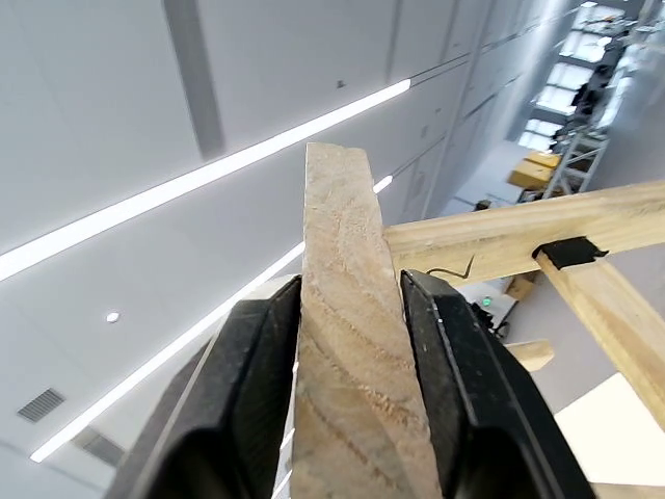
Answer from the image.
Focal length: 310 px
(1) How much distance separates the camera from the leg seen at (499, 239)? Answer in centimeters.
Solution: 15.8 cm.
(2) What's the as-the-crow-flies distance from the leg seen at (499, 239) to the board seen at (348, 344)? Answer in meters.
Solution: Looks like 0.112 m.
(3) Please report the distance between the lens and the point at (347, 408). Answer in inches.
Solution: Estimated at 2.9 in.
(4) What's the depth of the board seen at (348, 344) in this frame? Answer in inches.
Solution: Maybe 3.3 in.
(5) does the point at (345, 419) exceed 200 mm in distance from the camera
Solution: No
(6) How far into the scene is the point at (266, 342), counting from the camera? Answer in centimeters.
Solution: Roughly 6.9 cm.
